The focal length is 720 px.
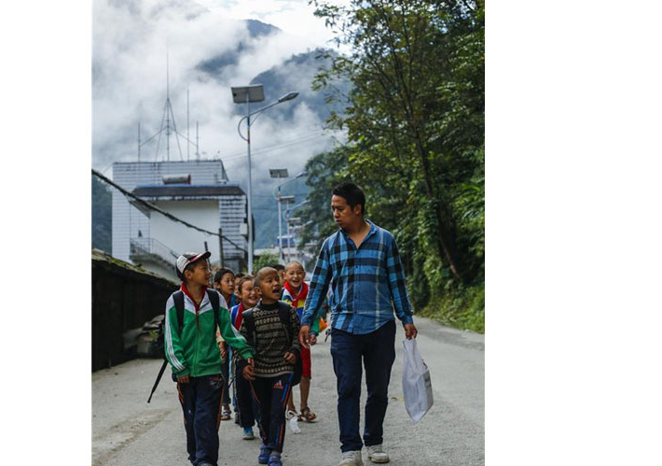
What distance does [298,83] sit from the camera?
543cm

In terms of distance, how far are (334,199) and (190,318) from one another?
1.07 m

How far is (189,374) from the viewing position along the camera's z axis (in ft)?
13.7

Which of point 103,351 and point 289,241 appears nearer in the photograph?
point 103,351

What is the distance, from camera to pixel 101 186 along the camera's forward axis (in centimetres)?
604

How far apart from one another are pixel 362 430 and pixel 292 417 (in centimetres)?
66

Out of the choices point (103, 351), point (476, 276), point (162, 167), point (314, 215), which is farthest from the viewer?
point (476, 276)

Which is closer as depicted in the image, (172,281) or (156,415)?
(156,415)

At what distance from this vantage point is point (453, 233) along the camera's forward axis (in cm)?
1327

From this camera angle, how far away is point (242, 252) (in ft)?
55.2

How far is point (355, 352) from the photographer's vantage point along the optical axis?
13.7 ft

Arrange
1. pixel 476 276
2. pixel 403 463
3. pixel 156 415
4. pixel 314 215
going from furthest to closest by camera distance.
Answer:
pixel 476 276 > pixel 314 215 > pixel 156 415 > pixel 403 463

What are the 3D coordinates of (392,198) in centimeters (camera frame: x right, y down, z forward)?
(112, -63, 1313)

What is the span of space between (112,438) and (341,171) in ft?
22.7

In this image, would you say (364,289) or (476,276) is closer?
(364,289)

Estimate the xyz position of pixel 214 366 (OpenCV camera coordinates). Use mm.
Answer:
(-679, 780, 4216)

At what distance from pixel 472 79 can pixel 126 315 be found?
5.66 m

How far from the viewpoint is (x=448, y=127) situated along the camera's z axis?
9684 millimetres

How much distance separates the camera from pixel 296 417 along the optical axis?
18.4 feet

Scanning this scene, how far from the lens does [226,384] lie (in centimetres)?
551

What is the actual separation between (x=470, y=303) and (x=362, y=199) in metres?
9.05

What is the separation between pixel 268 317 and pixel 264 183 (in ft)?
8.06

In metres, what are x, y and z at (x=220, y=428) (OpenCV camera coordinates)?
(-0.86, 1.52, 5.60)
